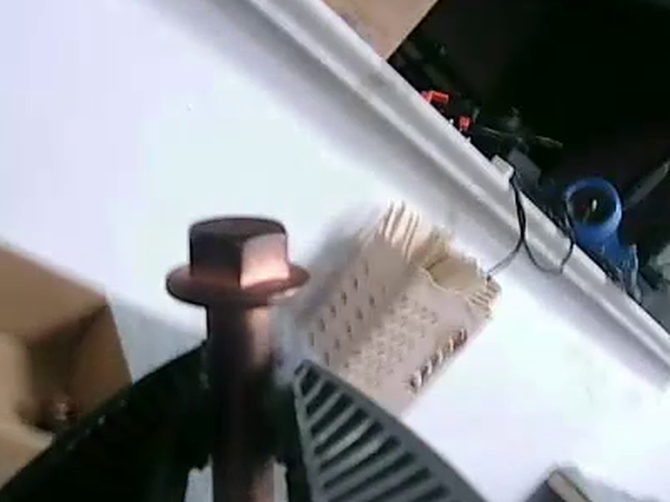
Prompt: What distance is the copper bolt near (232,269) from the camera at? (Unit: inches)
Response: About 4.3 inches.

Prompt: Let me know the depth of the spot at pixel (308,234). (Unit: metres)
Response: 0.662 metres or so.

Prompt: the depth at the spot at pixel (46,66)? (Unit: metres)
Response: 0.452 metres.

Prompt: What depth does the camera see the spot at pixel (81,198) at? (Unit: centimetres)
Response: 51.0 centimetres or so.

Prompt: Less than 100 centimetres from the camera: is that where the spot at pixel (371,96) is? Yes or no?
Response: yes

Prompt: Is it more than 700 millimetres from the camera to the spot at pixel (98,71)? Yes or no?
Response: no

